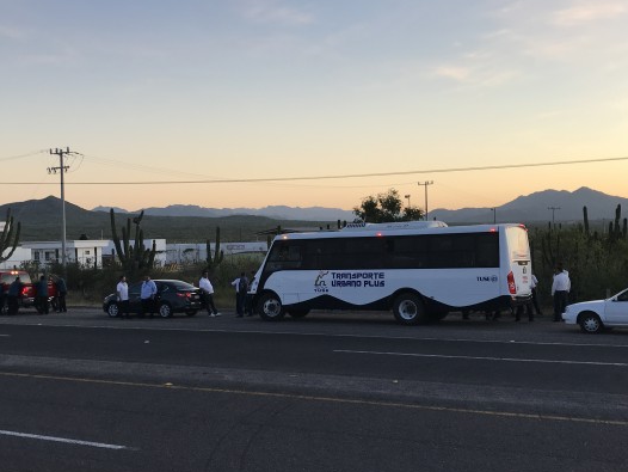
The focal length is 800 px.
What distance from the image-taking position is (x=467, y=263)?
2320 centimetres

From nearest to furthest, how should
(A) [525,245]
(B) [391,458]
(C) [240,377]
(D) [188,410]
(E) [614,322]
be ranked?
(B) [391,458] → (D) [188,410] → (C) [240,377] → (E) [614,322] → (A) [525,245]

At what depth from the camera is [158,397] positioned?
37.4 feet

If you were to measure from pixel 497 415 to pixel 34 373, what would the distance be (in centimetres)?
842

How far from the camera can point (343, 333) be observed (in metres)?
21.0

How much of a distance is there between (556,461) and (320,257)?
18345mm

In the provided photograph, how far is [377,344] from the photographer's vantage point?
18.0 metres

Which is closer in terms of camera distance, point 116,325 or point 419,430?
point 419,430

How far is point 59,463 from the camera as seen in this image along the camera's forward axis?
7.76 meters

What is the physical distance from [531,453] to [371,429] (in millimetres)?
1921

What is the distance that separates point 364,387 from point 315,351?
5.09 meters

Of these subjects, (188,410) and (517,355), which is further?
(517,355)

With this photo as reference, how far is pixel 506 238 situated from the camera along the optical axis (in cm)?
2277

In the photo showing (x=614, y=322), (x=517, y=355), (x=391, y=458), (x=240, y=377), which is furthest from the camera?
(x=614, y=322)

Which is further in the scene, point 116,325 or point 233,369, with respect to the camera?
point 116,325

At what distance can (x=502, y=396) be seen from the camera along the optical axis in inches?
428

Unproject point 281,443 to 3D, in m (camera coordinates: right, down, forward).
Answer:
(-0.35, 2.20, 8.44)

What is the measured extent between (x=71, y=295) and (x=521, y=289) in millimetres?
29665

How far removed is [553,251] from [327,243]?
12539 mm

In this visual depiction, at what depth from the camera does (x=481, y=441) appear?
27.6 ft

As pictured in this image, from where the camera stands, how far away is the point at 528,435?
862 cm

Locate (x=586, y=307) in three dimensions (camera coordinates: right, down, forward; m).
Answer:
(6.97, 1.83, 20.42)

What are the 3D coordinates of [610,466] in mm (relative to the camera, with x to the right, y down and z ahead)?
(2711, 2108, 7311)
